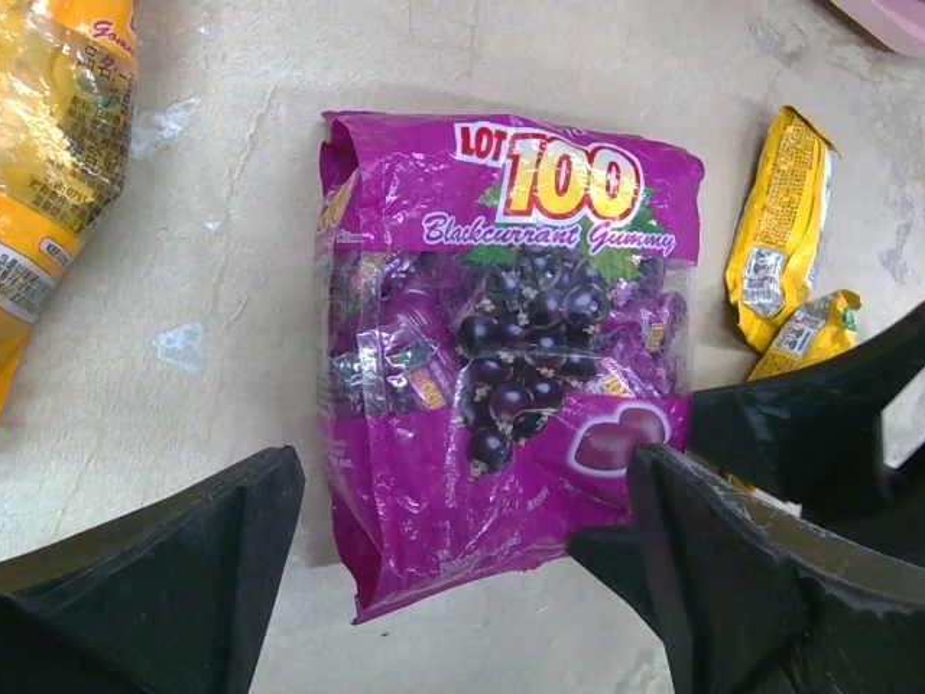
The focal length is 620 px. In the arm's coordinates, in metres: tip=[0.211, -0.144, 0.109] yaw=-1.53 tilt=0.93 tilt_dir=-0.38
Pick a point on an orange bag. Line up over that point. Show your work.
Orange bag: pixel (2, 119)
Where the gripper would land: (405, 436)
Gap right in the image ≈ -0.098 m
Gap up in the image ≈ 0.081 m
Image right, in the arm's axes = (cos(yaw), sin(yaw)) = (cos(-1.53), sin(-1.53)) = (0.041, -0.999)
Image up, in the arm's axes = (-sin(yaw), cos(yaw)) = (0.999, 0.041)
Move = gap right × image right + gap up × image up = -0.098 × (0.041, -0.999) + 0.081 × (0.999, 0.041) = (0.077, 0.101) m
Target = tip + move = (0.211, -0.144) + (0.077, 0.101) = (0.288, -0.043) m
Distance to move = √(0.077² + 0.101²) = 0.127 m
Lined up already (within 0.02 m)? 0.127 ≥ 0.02, so no
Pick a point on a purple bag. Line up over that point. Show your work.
Purple bag: pixel (509, 234)
Where the gripper would land: (405, 436)
Gap right in the image ≈ 0.034 m
Gap up in the image ≈ 0.063 m
Image right, in the arm's axes = (cos(yaw), sin(yaw)) = (cos(-1.53), sin(-1.53)) = (0.041, -0.999)
Image up, in the arm's axes = (-sin(yaw), cos(yaw)) = (0.999, 0.041)
Move = gap right × image right + gap up × image up = 0.034 × (0.041, -0.999) + 0.063 × (0.999, 0.041) = (0.064, -0.031) m
Target = tip + move = (0.211, -0.144) + (0.064, -0.031) = (0.275, -0.175) m
Distance to move = √(0.064² + (-0.031)²) = 0.071 m
Lined up already (within 0.02 m)? 0.071 ≥ 0.02, so no
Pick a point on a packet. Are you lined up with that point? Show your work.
Packet: pixel (768, 275)
Where the gripper would land: (405, 436)
Gap right in the image ≈ 0.216 m
Gap up in the image ≈ 0.065 m
Image right, in the arm's axes = (cos(yaw), sin(yaw)) = (cos(-1.53), sin(-1.53)) = (0.041, -0.999)
Image up, in the arm's axes = (-sin(yaw), cos(yaw)) = (0.999, 0.041)
Move = gap right × image right + gap up × image up = 0.216 × (0.041, -0.999) + 0.065 × (0.999, 0.041) = (0.074, -0.213) m
Target = tip + move = (0.211, -0.144) + (0.074, -0.213) = (0.285, -0.357) m
Distance to move = √(0.074² + (-0.213)²) = 0.225 m
Lined up (within 0.02 m)? 0.225 ≥ 0.02, so no
